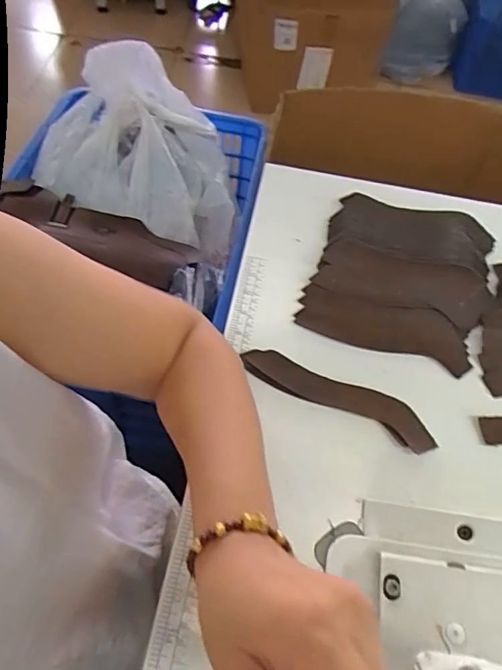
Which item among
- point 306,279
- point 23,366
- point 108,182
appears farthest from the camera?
point 108,182

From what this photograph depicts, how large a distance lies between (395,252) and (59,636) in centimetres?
45.2

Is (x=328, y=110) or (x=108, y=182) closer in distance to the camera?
(x=108, y=182)

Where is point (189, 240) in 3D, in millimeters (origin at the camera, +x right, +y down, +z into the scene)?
(-105, -161, 879)

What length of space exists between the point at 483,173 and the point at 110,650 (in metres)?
1.01

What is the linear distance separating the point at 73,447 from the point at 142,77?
0.80 m

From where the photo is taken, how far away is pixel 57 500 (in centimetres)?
32.3

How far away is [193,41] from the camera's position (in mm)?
2222

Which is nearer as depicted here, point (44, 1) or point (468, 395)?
point (468, 395)

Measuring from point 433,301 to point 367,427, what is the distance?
155 mm

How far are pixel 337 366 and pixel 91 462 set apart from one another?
0.779ft

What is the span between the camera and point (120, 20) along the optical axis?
2.27 meters

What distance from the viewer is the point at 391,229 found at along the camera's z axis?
22.36 inches

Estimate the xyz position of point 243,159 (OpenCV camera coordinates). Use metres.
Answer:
(-0.014, -0.361, 1.063)

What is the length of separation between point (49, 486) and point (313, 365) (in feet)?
0.84

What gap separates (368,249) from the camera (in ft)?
1.81

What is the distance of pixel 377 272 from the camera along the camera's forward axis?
53.5cm

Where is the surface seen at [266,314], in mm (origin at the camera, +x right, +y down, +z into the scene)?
(16, -20, 513)

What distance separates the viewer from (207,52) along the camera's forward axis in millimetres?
2195

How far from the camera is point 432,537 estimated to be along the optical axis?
15.60 inches

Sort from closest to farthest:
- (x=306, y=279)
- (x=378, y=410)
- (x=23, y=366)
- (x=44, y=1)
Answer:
(x=23, y=366) < (x=378, y=410) < (x=306, y=279) < (x=44, y=1)

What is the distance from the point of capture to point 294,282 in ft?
1.77

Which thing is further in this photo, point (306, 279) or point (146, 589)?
point (306, 279)
